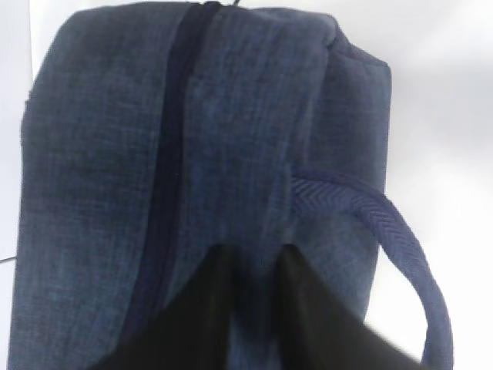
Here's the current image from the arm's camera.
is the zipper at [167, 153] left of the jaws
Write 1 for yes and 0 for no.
1
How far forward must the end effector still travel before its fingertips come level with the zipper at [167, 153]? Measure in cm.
0.8 cm.
